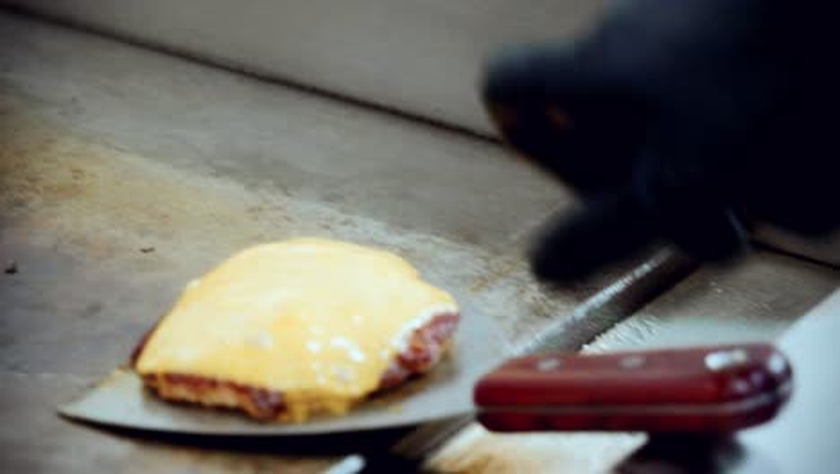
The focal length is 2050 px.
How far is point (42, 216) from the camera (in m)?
0.90
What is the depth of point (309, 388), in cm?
71.3
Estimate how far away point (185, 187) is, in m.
0.95
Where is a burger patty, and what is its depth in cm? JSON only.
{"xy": [271, 399], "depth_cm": 71.5}
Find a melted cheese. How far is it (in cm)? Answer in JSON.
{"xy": [298, 322], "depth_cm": 73.4}
